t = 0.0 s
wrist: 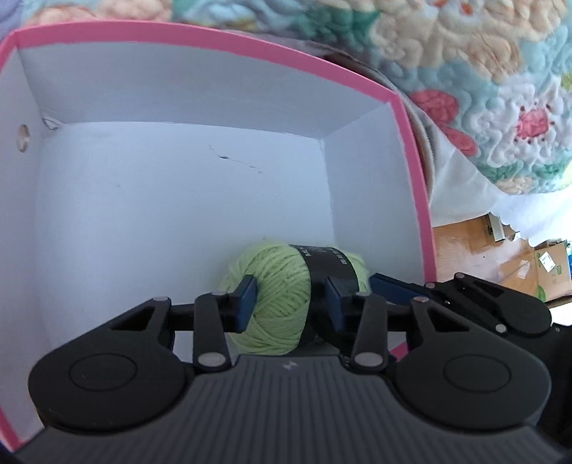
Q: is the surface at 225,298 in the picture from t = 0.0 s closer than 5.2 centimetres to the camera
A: No
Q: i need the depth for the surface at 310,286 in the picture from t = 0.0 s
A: 14.8 centimetres
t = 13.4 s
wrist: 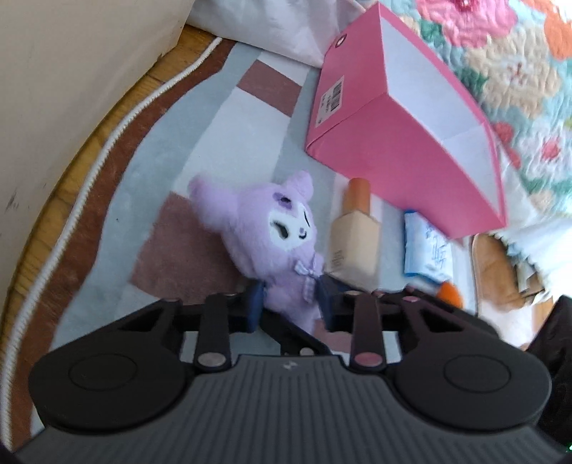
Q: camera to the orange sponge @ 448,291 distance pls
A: 28.0 centimetres
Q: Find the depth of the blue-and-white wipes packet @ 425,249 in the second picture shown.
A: 28.0 centimetres
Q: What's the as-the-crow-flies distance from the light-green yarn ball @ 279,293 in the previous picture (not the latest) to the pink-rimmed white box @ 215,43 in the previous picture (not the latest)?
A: 14.6 centimetres
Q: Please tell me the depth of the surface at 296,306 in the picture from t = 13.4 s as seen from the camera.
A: 13.8 centimetres
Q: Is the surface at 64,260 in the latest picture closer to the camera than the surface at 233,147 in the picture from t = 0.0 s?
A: Yes
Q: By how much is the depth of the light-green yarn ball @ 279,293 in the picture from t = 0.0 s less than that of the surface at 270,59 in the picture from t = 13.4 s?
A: 14.7 centimetres
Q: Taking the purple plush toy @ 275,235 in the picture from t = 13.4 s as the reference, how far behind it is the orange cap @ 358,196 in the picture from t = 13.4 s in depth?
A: 10.0 centimetres
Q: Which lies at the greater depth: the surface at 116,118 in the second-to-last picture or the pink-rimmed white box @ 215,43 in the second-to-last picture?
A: The surface at 116,118 in the second-to-last picture
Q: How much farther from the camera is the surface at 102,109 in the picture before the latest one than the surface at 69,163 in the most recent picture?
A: 2.6 centimetres
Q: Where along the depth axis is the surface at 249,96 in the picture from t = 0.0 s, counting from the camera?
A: 18.7 centimetres
